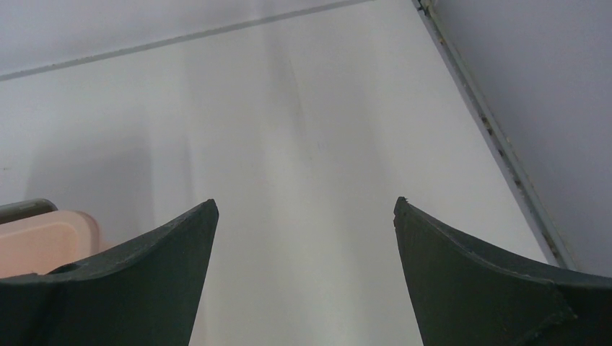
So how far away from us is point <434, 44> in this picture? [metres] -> Depth: 0.473 metres.
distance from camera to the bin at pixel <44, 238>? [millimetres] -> Its depth is about 248 millimetres.
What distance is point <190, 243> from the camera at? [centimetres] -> 11.6 centimetres from the camera.
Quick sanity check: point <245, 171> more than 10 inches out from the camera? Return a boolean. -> True
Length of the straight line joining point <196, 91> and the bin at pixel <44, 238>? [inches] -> approx 11.2 inches
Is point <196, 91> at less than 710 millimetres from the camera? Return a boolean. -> True
